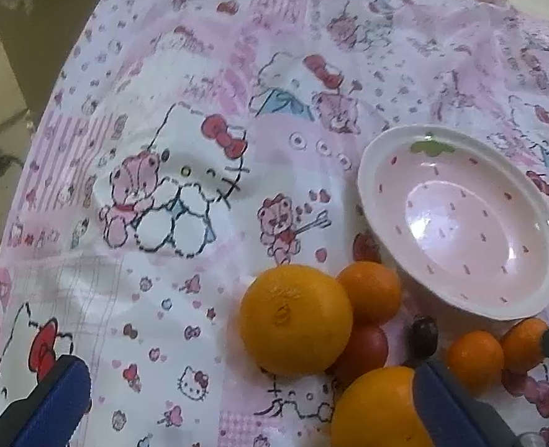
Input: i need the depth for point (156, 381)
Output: Approximately 18.7 centimeters
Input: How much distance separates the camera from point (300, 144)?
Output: Approximately 30.3 centimeters
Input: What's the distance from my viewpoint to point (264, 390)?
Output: Approximately 19.9 centimeters
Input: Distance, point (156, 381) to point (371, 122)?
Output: Approximately 28.7 centimeters
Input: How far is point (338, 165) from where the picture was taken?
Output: Approximately 30.4 centimeters
